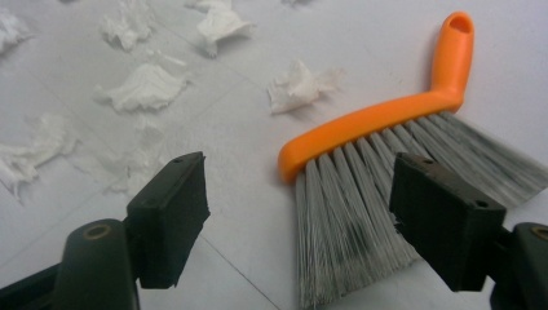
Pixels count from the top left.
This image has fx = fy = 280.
**In terms of distance from the camera, by what margin does the spot at (305,165) exceed the spot at (438,215)? Give it in cm. A rough figure will do.**
About 7 cm.

**I want the one farther from the camera, the bent orange plastic handle at pixel (388,116) or the spot at (348,258).**
The bent orange plastic handle at pixel (388,116).

**Depth of the spot at (283,134) from the viewer? Give it in cm. A rough figure will do.**
About 17 cm.

**Need the closer of the spot at (181,115) and the spot at (295,58) to the camera.**
The spot at (181,115).

**Give me the depth of the spot at (194,60). Give it in cm. A rough figure will do.**
About 20 cm.

**How long would a straight line from the spot at (295,58) to the bent orange plastic handle at pixel (388,116) be? Give it in cm. A rough figure will do.**
About 8 cm.

